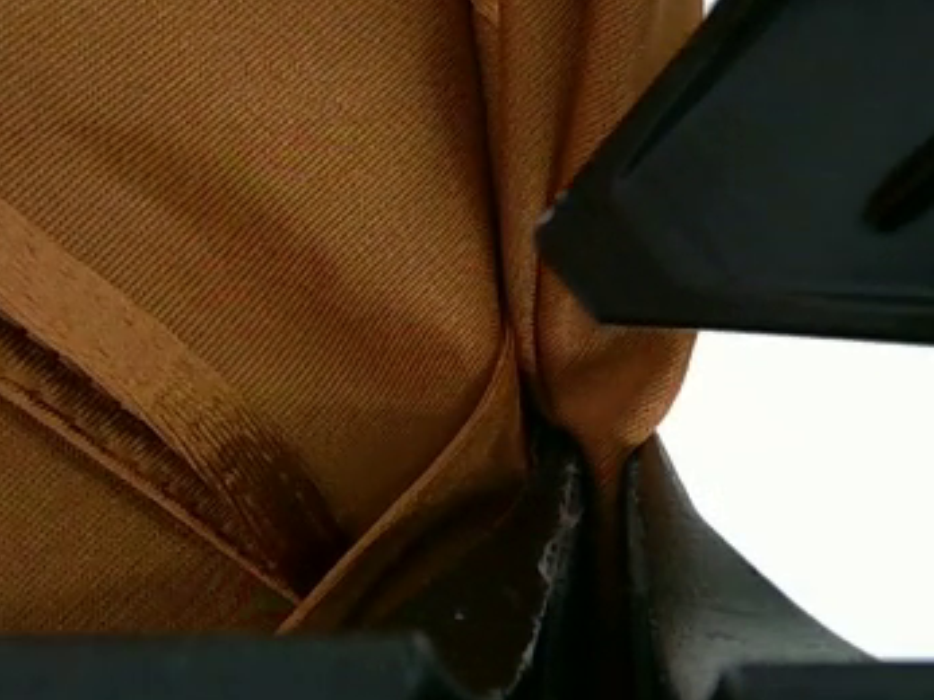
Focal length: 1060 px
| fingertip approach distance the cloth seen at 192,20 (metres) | 0.011 |
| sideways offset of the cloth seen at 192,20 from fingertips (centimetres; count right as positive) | -4.1 |
